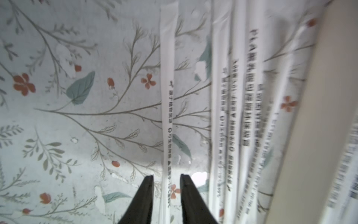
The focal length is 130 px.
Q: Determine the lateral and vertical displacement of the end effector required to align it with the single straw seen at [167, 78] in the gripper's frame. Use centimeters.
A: left 0.2, up 6.4
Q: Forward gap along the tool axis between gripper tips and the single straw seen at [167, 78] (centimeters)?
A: 4.3
